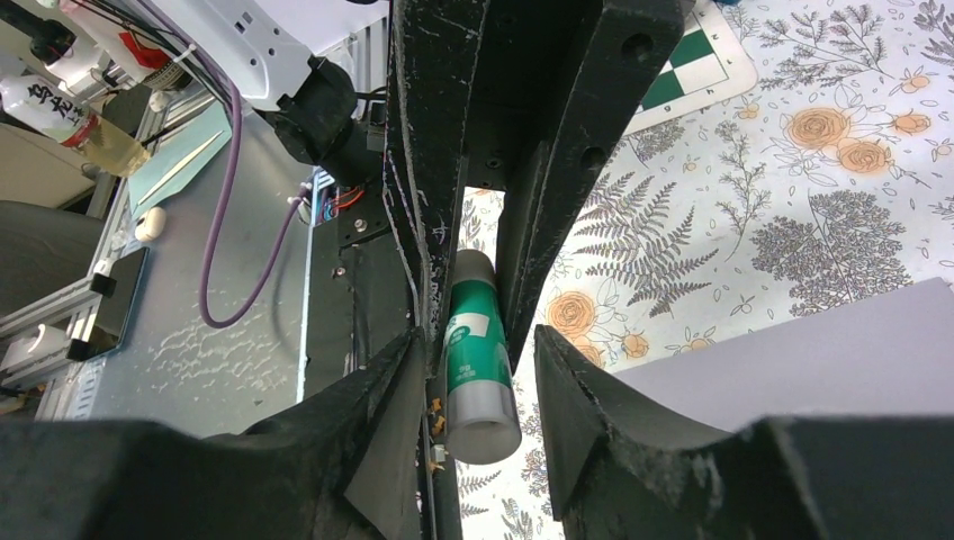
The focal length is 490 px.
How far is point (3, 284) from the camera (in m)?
1.246
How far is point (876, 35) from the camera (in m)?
0.384
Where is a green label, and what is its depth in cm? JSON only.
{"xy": [475, 343], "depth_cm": 13.5}
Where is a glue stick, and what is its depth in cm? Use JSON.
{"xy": [482, 405], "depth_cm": 11.8}
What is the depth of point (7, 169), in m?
2.074
